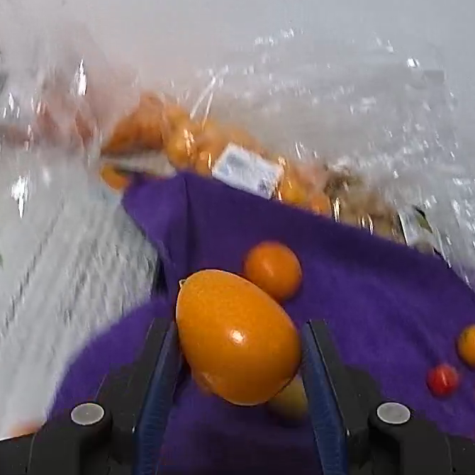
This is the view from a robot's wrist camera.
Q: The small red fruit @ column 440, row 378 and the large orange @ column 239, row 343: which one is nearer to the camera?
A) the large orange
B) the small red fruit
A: A
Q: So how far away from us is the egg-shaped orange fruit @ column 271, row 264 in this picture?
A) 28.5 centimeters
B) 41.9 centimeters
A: A
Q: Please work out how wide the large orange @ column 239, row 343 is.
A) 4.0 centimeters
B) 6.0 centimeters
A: A
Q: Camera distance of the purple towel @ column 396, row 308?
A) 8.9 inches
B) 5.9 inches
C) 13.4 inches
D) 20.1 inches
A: C
